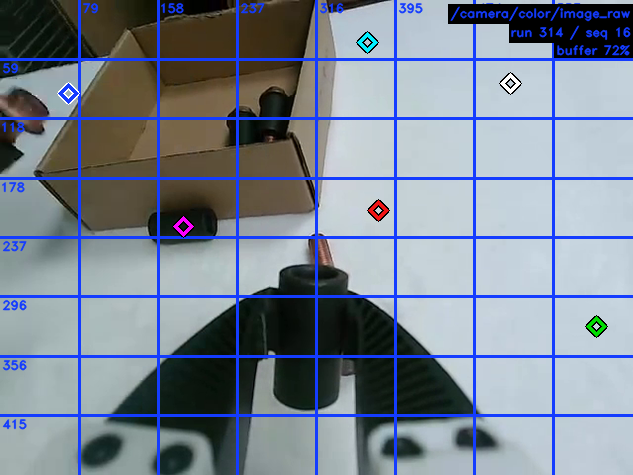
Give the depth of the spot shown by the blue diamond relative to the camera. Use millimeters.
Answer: Approx. 413 mm
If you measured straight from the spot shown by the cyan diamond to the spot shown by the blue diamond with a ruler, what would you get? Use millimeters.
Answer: Approx. 277 mm
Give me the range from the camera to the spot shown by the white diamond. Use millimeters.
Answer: Approx. 283 mm
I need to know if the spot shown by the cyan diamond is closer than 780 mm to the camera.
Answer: Yes
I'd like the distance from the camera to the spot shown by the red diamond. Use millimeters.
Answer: Approx. 242 mm
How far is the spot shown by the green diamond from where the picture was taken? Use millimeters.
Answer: Approx. 179 mm
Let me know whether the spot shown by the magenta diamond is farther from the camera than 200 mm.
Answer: Yes
